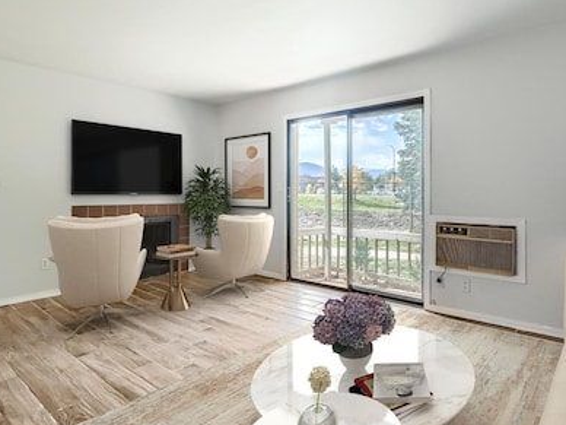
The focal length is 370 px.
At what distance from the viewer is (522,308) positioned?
2945 millimetres

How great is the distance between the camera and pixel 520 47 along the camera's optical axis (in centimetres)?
287

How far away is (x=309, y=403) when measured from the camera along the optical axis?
1.43 m

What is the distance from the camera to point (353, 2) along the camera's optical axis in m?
2.53

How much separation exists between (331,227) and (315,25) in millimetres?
2326

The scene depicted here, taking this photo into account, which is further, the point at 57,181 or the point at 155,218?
the point at 155,218

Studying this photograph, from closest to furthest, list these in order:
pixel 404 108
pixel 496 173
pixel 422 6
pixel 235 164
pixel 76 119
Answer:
1. pixel 422 6
2. pixel 496 173
3. pixel 404 108
4. pixel 76 119
5. pixel 235 164

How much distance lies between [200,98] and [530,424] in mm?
5070

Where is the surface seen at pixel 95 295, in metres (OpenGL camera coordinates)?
(-1.49, -0.66, -3.10)

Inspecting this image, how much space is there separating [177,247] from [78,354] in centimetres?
147

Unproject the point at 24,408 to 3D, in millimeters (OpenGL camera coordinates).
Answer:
(-1369, -1041, -2102)

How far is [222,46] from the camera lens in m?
3.40

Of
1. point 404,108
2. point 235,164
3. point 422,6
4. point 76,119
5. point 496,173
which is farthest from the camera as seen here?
point 235,164

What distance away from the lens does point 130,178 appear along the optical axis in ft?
15.8

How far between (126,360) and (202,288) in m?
1.84

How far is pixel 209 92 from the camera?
5008mm

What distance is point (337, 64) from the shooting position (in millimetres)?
3811

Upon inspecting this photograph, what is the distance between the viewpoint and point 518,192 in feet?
9.59

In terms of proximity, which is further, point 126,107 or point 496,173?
point 126,107

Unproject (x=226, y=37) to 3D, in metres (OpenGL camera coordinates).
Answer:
(-0.47, 1.52, -3.21)

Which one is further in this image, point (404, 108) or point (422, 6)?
point (404, 108)

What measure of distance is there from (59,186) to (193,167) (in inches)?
67.1

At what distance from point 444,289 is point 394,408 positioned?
2343 mm
